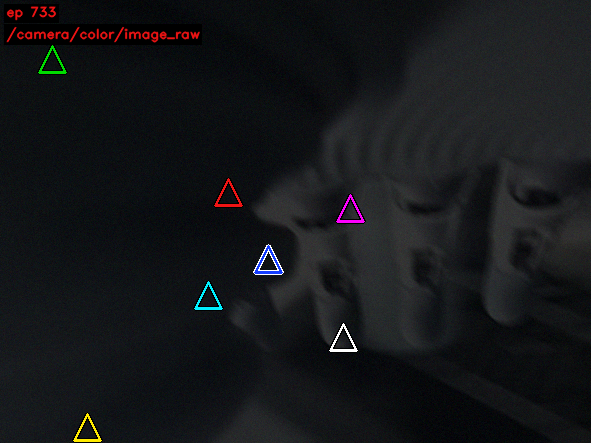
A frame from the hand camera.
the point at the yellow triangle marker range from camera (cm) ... 6
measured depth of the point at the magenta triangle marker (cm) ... 15
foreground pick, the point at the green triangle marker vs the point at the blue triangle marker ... point at the green triangle marker
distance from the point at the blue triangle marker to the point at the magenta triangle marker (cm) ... 8
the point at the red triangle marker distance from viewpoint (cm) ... 6
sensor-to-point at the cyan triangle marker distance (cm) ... 6
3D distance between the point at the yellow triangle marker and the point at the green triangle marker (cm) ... 4
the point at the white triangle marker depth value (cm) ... 19
